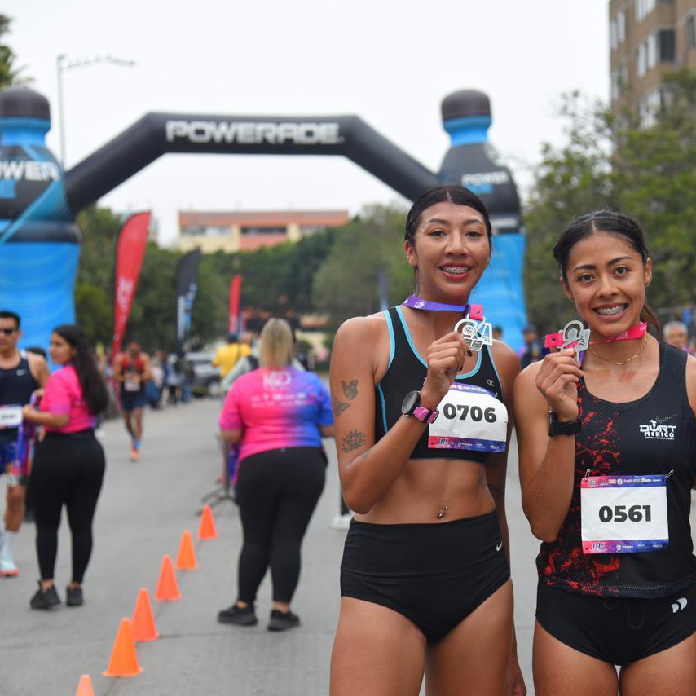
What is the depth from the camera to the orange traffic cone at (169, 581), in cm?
775.8
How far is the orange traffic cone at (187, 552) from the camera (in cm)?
893.8
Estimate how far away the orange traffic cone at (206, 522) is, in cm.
1046.9
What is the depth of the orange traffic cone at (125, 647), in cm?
587.9
